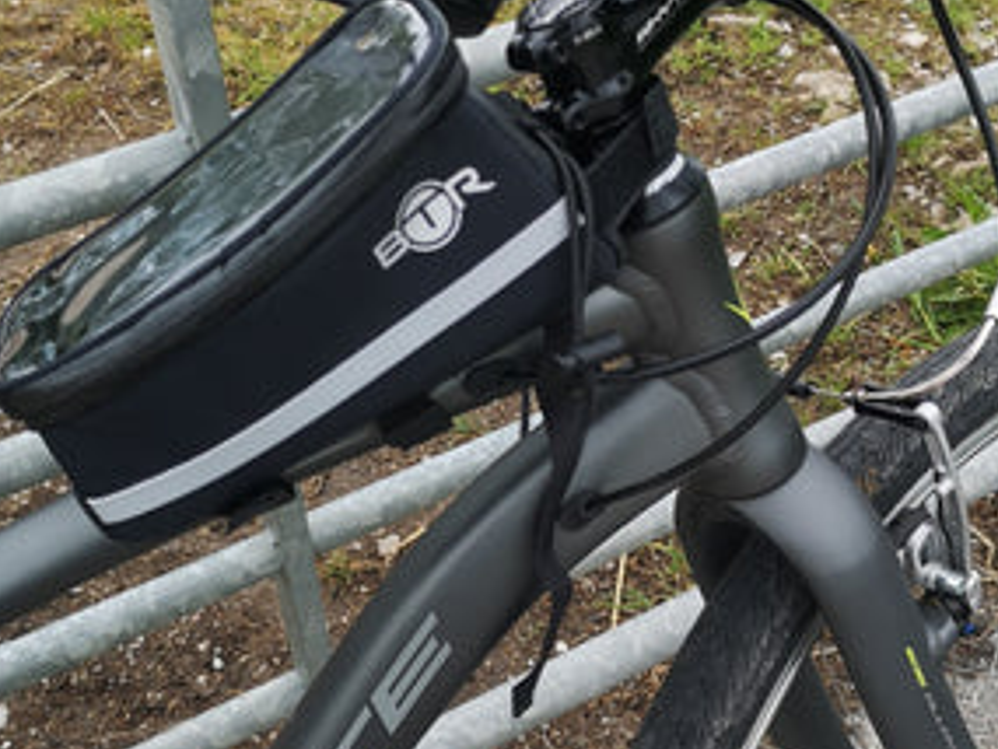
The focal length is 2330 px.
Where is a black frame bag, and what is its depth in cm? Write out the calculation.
Pixel: (288, 285)
Edges: (57, 453), (520, 117)
Size in the image = √((520 - 57)² + (453 - 117)²) = 572 px
True size ≈ 17.8 cm
Depth = focal length · true size / size in the image = 2330 · 17.8 / 572 = 72.5 cm
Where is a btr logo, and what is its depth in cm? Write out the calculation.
Pixel: (428, 215)
Edges: (379, 260), (477, 173)
Size in the image = √((477 - 379)² + (260 - 173)²) = 131 px
True size ≈ 4.0 cm
Depth = focal length · true size / size in the image = 2330 · 4.0 / 131 = 71.1 cm
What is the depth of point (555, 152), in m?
0.730
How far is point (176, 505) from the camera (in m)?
0.754
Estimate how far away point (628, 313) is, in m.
0.784
